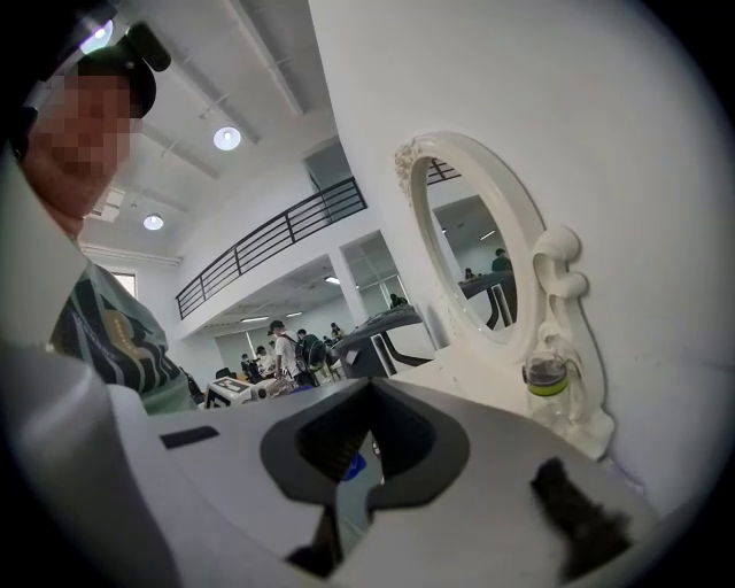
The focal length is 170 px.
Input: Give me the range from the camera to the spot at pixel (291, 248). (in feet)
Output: approximately 9.9 ft
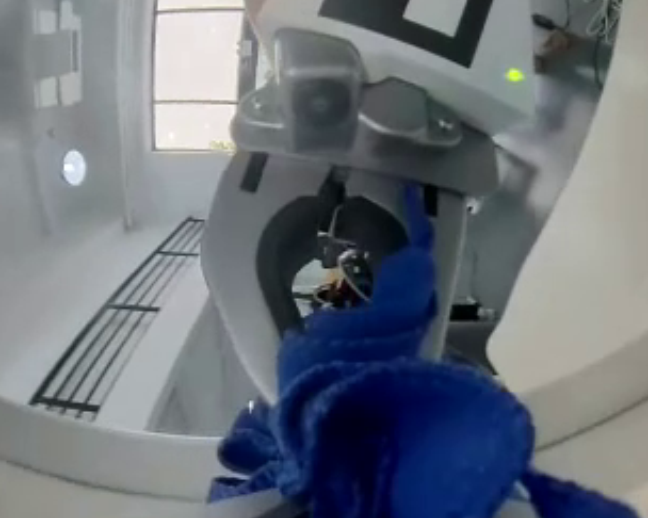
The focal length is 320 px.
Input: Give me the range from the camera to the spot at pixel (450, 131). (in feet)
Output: approximately 0.4 ft
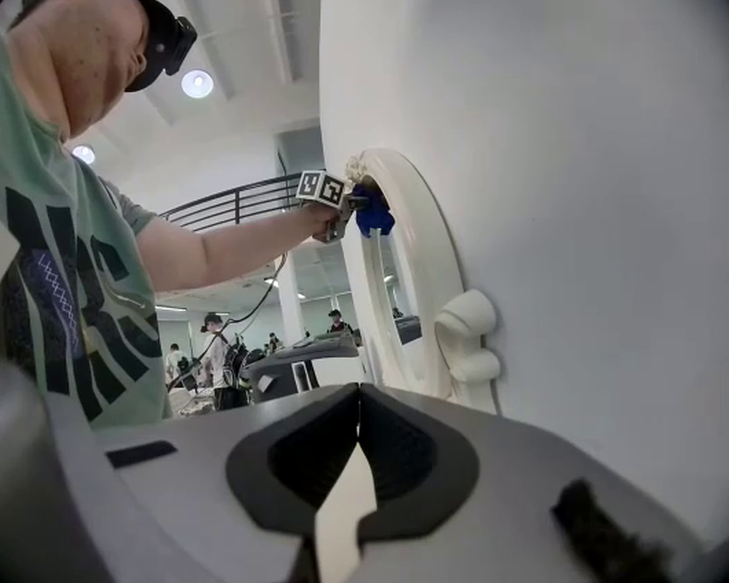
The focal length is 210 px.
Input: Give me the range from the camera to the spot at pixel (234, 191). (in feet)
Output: approximately 9.5 ft
